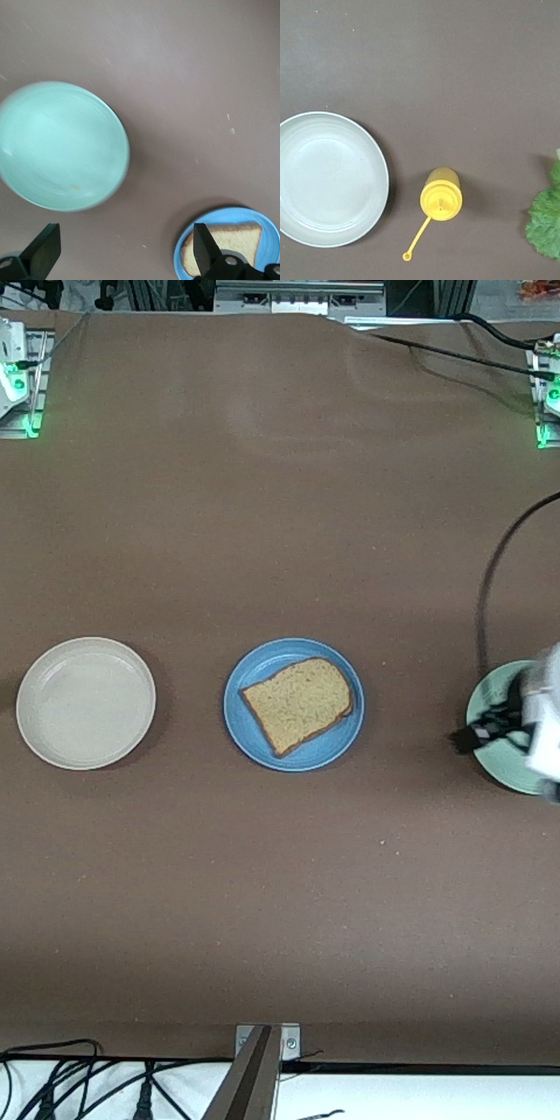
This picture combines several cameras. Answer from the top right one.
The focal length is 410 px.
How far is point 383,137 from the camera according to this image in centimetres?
60.8

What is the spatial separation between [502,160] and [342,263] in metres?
0.292

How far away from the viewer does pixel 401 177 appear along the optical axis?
607 mm

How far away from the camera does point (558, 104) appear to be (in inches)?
22.55

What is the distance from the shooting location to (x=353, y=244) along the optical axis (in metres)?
0.622

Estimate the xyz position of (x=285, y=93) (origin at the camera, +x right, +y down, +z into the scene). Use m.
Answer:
(-0.196, -0.067, 0.624)

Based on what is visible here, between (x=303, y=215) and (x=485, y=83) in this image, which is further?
(x=303, y=215)

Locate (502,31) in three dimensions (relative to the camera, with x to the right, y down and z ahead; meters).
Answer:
(0.116, -0.152, 0.578)

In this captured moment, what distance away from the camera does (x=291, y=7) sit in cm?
61.7

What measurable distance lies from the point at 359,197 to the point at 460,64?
243 millimetres

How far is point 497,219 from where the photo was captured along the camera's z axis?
0.591 m

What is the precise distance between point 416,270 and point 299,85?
0.325 meters

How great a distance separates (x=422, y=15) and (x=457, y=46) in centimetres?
6.6

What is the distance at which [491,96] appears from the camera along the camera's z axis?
0.585m

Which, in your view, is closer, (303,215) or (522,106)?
(522,106)

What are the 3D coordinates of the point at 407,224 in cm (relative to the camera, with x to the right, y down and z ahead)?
(-1.9, 12.8, 60.9)

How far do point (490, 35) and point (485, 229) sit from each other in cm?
27.9

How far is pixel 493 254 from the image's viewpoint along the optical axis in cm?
59.4

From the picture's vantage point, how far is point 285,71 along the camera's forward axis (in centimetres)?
62.2

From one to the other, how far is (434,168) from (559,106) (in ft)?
0.658
